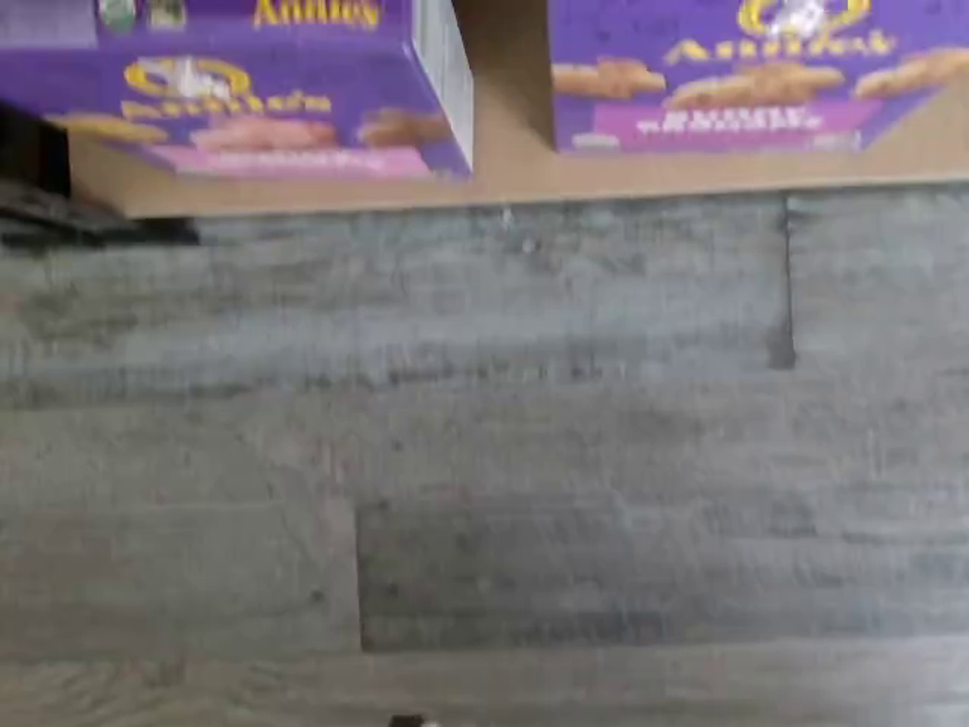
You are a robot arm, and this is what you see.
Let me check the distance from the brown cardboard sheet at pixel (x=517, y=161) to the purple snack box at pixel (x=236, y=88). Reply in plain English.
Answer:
It comes to 18.0 cm.
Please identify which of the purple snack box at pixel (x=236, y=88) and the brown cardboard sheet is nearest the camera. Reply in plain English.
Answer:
It's the purple snack box.
